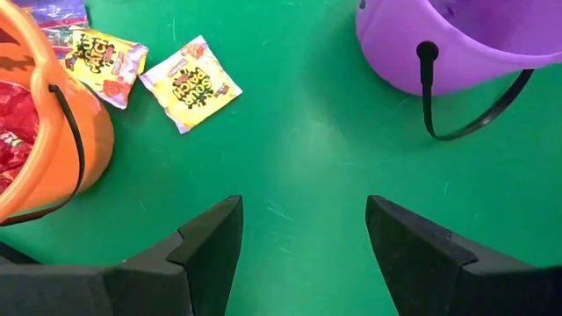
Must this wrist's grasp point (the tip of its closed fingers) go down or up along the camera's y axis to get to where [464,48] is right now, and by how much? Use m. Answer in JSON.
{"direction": "up", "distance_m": 0.094}

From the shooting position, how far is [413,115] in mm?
319

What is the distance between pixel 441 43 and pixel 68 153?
274 millimetres

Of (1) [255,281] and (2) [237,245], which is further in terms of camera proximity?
(1) [255,281]

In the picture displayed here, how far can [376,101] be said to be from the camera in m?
0.32

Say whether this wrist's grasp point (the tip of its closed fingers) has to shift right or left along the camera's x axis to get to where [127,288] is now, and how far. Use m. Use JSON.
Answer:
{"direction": "left", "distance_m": 0.031}

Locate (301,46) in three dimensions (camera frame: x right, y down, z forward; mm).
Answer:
(21, -128, 320)

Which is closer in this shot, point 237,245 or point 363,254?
point 237,245

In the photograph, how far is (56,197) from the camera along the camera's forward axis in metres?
0.22

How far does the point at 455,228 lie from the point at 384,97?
6.49 inches

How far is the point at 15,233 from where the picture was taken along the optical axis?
282 mm

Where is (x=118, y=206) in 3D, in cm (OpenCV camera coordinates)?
(-17.0, 4.8, 29.2)

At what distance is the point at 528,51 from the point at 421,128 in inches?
4.37

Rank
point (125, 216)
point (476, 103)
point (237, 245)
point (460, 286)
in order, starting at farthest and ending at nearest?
point (476, 103), point (125, 216), point (237, 245), point (460, 286)

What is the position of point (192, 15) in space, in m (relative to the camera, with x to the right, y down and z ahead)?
(-0.101, -0.162, 0.315)

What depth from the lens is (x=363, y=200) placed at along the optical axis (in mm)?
307

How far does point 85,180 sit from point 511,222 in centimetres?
43.9

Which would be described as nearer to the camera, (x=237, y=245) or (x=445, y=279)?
(x=445, y=279)

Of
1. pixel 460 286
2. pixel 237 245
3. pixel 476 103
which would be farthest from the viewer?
pixel 476 103

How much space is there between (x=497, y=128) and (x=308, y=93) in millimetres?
223

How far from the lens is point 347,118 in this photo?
0.31m

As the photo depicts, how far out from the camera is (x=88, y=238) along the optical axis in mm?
288

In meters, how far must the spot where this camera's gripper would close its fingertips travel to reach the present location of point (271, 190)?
0.20

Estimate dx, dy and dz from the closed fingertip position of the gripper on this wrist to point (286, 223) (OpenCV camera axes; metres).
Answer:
(-0.006, 0.047, 0.191)

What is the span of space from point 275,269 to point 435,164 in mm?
211

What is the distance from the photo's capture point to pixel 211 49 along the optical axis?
312 millimetres

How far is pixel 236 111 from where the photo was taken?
308 millimetres
